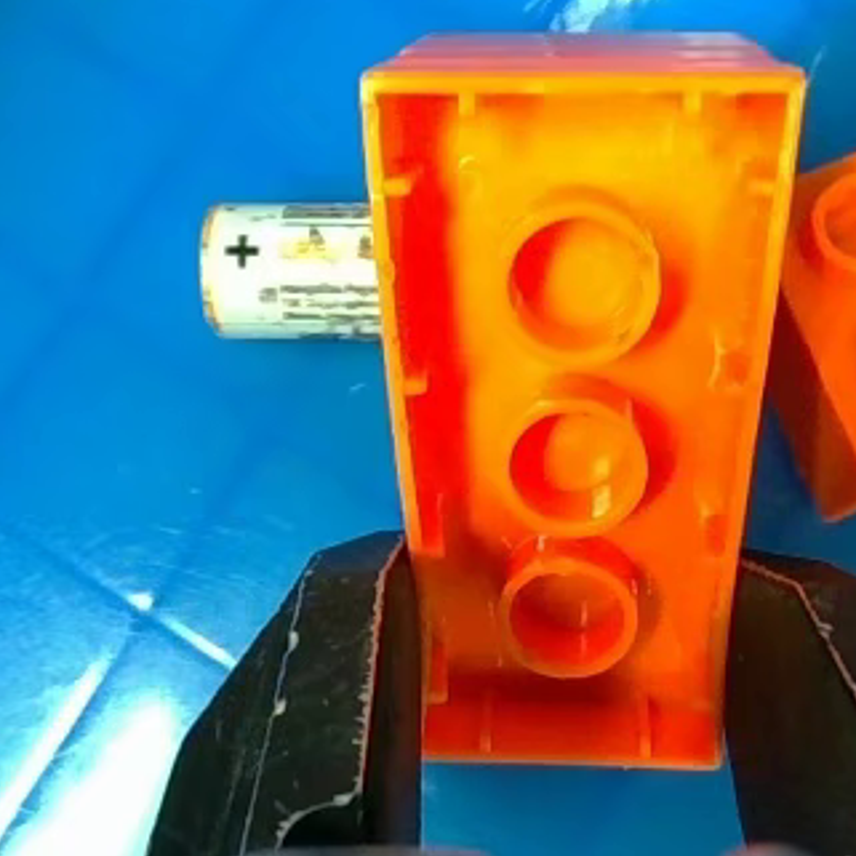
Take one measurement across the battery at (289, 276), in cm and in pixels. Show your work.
Physical size ≈ 1.4 cm
Edge pixels: (289, 204), (289, 340)
Apparent size = 340 - 204 = 136 px
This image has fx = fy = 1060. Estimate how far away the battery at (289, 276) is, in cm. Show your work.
Distance = focal length · physical size / apparent size = 1060 · 1.4 / 136 = 10.9 cm
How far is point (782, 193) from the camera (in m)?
0.083
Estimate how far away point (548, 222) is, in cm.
8.4
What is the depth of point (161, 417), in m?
0.121
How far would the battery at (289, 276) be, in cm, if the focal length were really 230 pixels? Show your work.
Distance = focal length · physical size / apparent size = 230 · 1.4 / 136 = 2.4 cm
